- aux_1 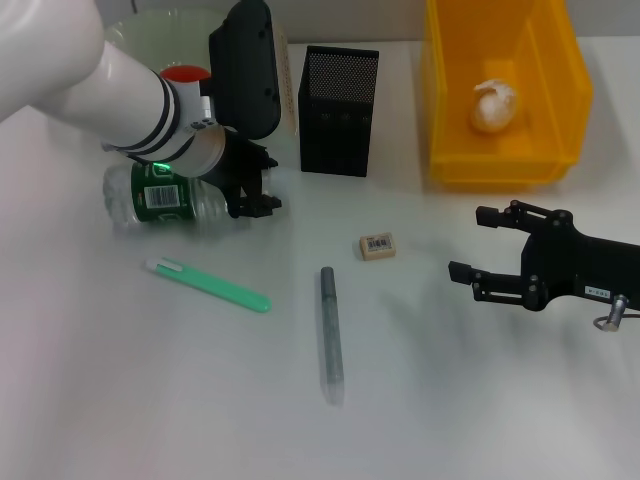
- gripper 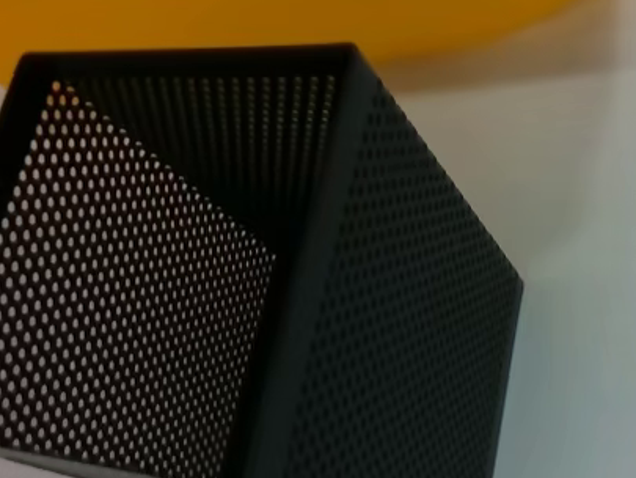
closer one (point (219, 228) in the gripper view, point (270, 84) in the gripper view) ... point (270, 84) in the gripper view
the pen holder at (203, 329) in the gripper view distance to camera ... 24.0 centimeters
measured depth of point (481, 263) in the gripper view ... 21.4 centimeters
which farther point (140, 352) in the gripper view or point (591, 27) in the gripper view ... point (591, 27) in the gripper view
